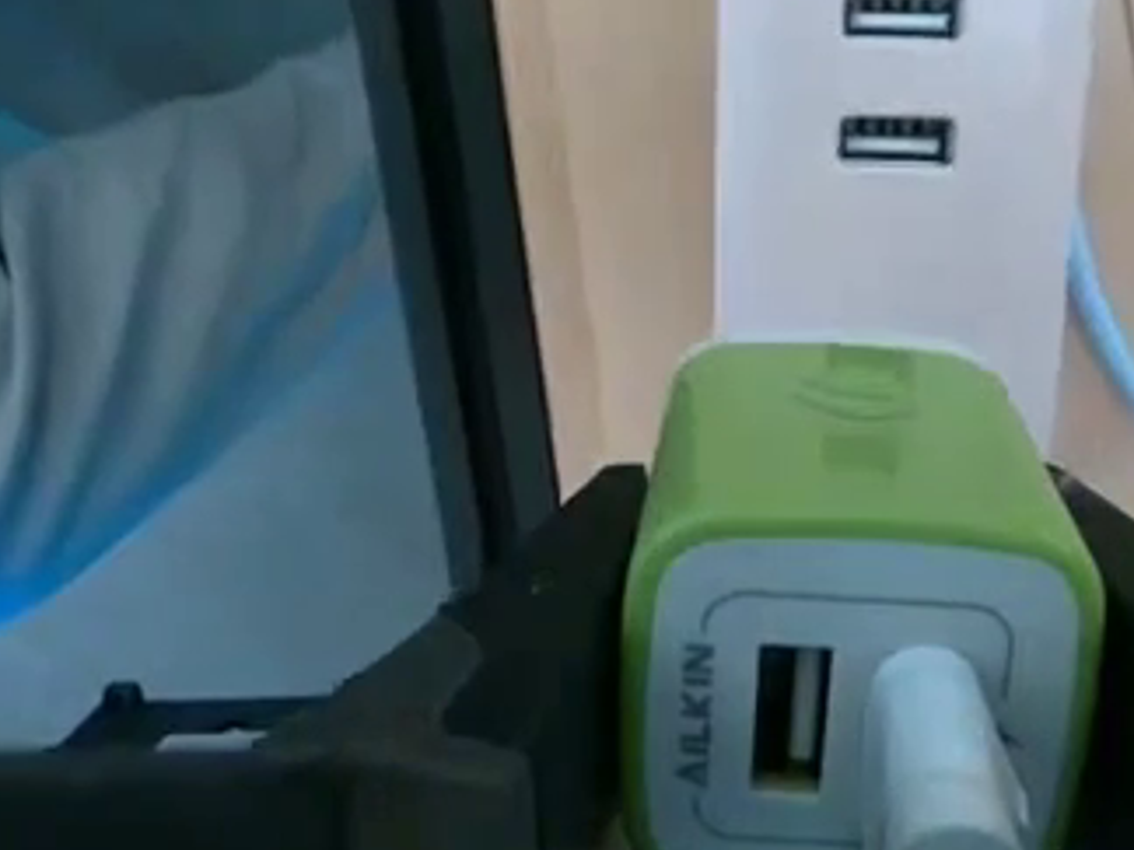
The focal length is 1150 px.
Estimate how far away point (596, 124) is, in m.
0.16
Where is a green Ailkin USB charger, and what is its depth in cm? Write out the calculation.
Location: (855, 522)
Edges: (624, 622), (1100, 622)
Size in the image = 1100 - 624 = 476 px
Physical size ≈ 3.1 cm
Distance from the camera = focal length * physical size / size in the image = 1150 * 3.1 / 476 = 7.5 cm
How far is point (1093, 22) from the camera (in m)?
0.15
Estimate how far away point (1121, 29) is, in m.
0.15
